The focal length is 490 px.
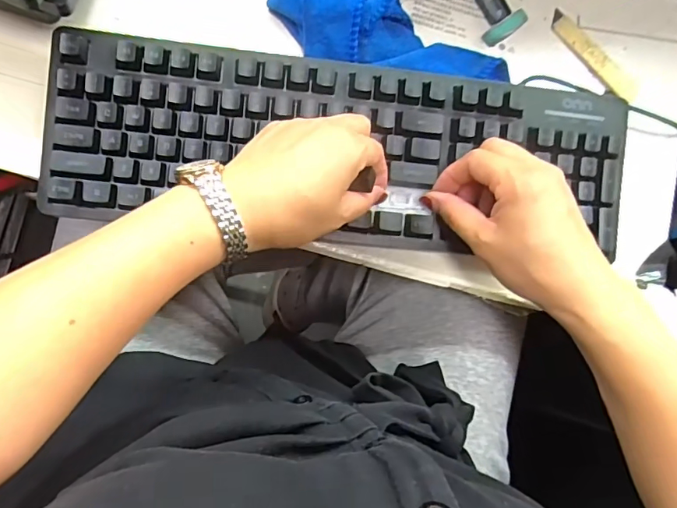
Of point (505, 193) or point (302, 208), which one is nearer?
point (302, 208)

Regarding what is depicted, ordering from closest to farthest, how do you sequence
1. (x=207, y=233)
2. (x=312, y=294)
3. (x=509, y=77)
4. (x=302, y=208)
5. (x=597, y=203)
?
(x=207, y=233) → (x=302, y=208) → (x=597, y=203) → (x=509, y=77) → (x=312, y=294)

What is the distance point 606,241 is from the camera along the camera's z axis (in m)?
0.390

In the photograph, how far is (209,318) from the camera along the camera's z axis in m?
0.499

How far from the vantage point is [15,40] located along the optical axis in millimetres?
367

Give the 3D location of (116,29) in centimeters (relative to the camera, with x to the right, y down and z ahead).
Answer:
(-17.4, -17.6, 37.2)

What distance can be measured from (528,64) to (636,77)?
0.315 feet

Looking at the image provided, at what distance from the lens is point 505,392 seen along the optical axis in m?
0.462

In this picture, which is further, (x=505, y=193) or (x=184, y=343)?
(x=184, y=343)

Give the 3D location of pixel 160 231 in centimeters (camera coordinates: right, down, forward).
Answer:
(-9.4, -1.2, 25.2)

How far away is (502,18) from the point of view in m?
0.423

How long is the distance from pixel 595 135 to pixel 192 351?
0.385 meters

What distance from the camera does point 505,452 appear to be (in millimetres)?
470

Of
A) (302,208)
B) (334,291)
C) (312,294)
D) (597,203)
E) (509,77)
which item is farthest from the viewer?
(312,294)

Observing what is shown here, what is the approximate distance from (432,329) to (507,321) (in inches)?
2.74

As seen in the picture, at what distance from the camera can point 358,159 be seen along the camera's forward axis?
29.9 centimetres

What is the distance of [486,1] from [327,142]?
0.244 metres

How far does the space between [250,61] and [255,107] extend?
0.109ft

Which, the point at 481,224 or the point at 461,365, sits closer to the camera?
the point at 481,224

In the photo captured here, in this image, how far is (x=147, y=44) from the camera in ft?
1.100

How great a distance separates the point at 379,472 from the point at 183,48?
301 mm

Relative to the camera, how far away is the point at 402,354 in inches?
18.29

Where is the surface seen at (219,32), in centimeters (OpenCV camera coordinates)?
(-9.7, -17.9, 38.8)
